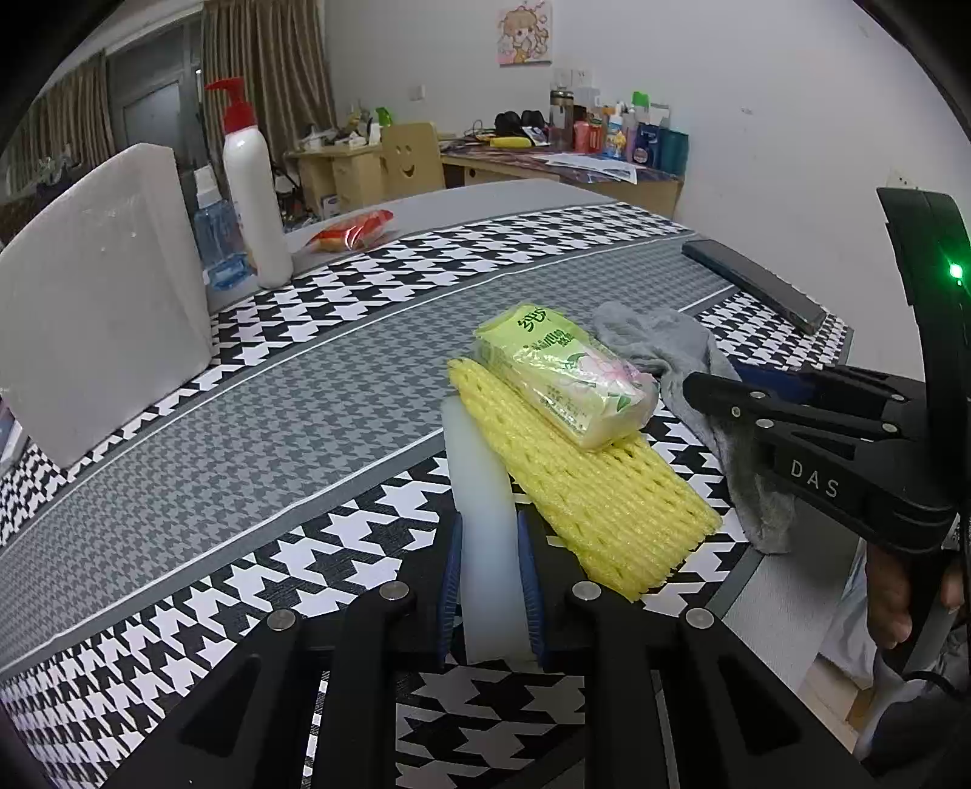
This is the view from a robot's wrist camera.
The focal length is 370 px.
Can you tell how far the white foam strip is from the camera? Use inches.
Answer:
5.0 in, roughly.
Length of the tissue pack (longest side)? Use inches.
Answer:
My estimate is 3.0 in.
which one is more distant the tissue pack or the table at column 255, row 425
Answer:
The farther one is the table.
How far is it from the white foam strip at column 485, row 485 over to the table? Use inches.
Answer:
Just about 4.9 in.
